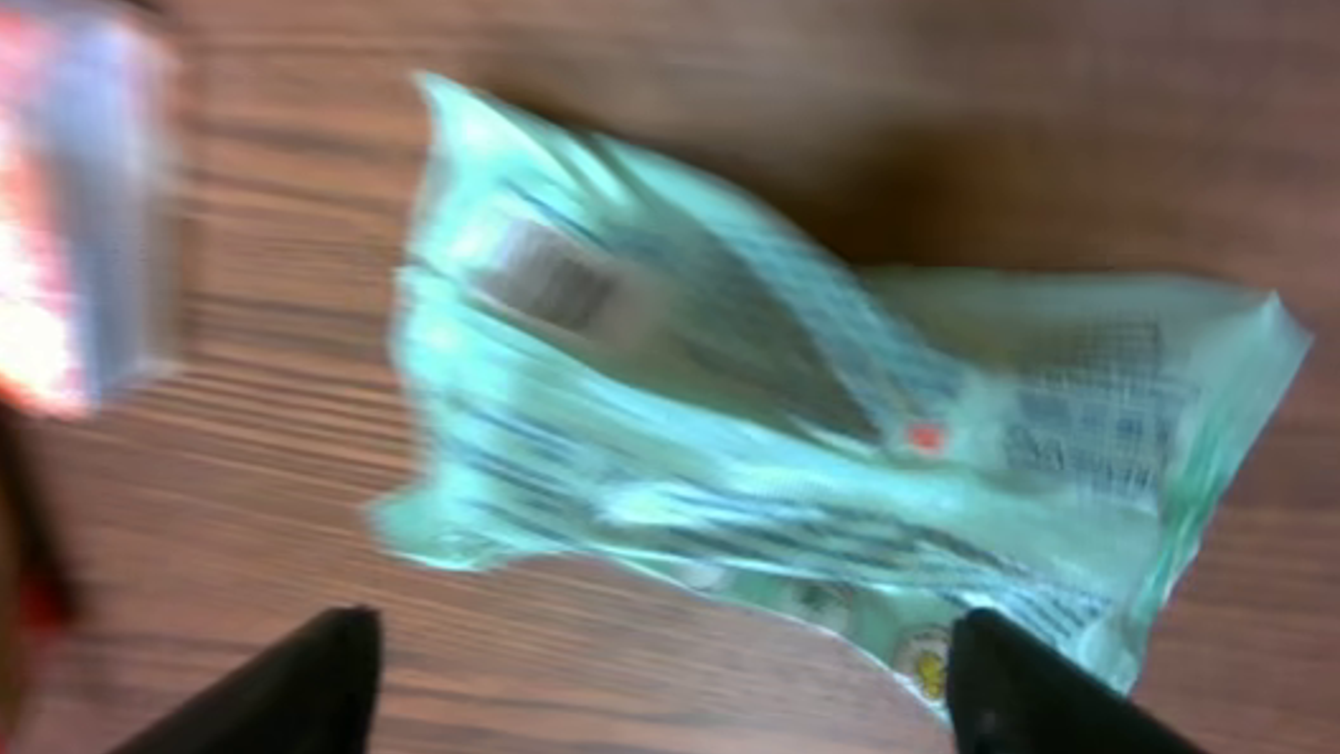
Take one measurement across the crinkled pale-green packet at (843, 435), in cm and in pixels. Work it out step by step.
Physical span: about 13.8 cm
Edges: (399, 320), (1202, 528)
Apparent span = sqrt((1202 - 399)^2 + (528 - 320)^2) = 830 px
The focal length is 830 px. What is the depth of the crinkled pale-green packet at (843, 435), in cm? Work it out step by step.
Distance from the camera = focal length * physical span / apparent span = 830 * 13.8 / 830 = 13.8 cm
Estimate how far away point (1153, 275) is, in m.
0.120
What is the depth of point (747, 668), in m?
0.174
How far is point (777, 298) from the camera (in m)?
0.127
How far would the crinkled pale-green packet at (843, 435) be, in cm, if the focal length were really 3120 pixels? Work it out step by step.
Distance from the camera = focal length * physical span / apparent span = 3120 * 13.8 / 830 = 51.9 cm
